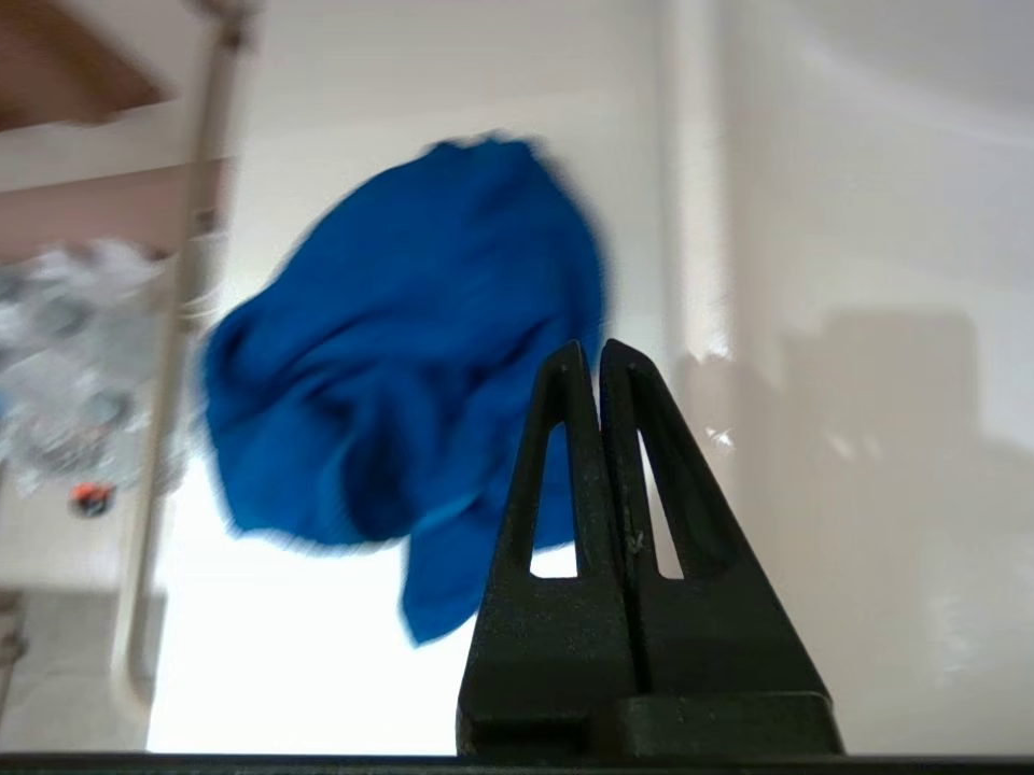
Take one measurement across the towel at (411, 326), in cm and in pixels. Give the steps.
True size: about 16.3 cm
Edges: (311, 541), (500, 140)
Size in pixels = sqrt((500 - 311)^2 + (541 - 140)^2) = 443 px
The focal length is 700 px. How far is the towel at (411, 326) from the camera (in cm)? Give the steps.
Distance from the camera = focal length * true size / size in pixels = 700 * 16.3 / 443 = 25.8 cm
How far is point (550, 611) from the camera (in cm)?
7.9
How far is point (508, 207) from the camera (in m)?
0.254
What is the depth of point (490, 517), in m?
0.256
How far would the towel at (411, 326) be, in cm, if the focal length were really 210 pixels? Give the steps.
Distance from the camera = focal length * true size / size in pixels = 210 * 16.3 / 443 = 7.7 cm
